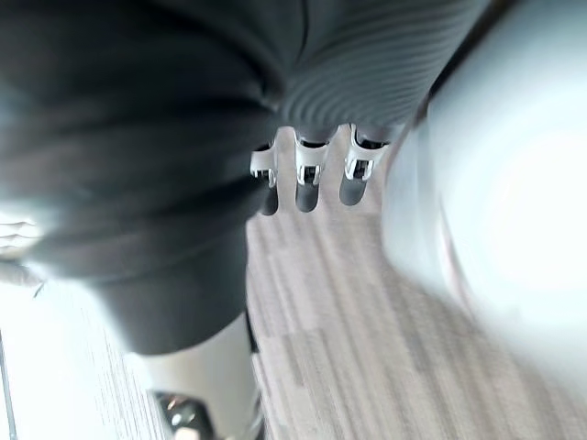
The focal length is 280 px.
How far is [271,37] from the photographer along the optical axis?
0.178ft

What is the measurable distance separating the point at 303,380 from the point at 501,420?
447 mm

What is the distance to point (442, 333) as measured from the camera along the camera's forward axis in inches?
22.72

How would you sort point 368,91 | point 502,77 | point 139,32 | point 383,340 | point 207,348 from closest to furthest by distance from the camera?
point 139,32 < point 207,348 < point 368,91 < point 502,77 < point 383,340

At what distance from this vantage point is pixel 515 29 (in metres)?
0.162

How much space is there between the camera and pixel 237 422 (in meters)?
0.072

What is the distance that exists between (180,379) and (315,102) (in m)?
0.085

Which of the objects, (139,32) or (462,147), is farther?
(462,147)

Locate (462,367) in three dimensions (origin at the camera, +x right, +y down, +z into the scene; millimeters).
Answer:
(353, 273, 559)

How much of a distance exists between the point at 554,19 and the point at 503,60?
2.9cm

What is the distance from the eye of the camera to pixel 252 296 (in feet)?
2.851

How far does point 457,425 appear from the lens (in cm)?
56.6

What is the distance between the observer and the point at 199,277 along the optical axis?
0.200 feet

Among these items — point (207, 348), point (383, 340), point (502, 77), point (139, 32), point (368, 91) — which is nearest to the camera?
point (139, 32)

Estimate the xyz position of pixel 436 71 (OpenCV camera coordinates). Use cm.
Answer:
(4.5, -4.8, 8.3)

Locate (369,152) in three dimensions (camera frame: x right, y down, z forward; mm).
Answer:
(44, -42, 148)

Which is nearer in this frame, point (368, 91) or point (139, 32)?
point (139, 32)

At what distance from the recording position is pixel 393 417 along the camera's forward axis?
64.1cm

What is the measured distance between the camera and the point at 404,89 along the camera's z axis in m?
0.087

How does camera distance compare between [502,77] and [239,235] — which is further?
[502,77]

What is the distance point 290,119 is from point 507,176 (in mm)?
164

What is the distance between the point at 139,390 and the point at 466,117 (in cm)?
157.4

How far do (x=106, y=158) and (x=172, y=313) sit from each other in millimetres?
34
